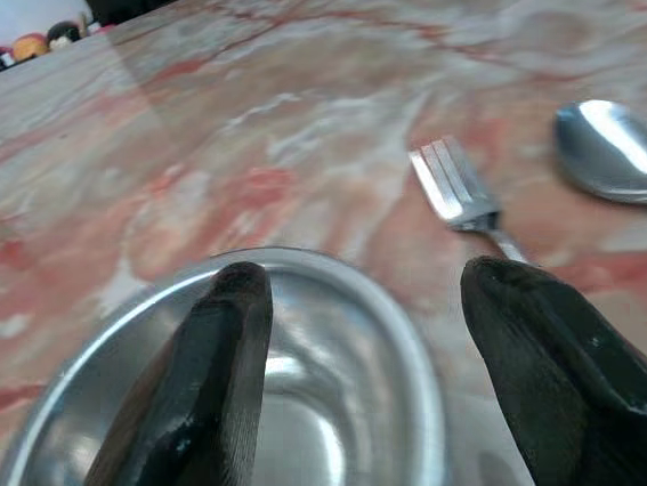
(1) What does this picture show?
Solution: A close-up view past two dark gripper fingers shows a shiny metal bowl, a fork and part of a spoon on a marble-patterned surface.
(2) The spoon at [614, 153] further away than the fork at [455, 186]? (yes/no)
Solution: no
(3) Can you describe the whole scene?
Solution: Two dark gripper fingers reach in from the bottom of the view, one of them over a round, shiny metal bowl. A fork and a partly visible spoon lie to the right on a surface with a red, white and brown marbled pattern. A few blurry, colourful items can be seen in the top left corner.
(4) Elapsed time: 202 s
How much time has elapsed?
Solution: 202 seconds
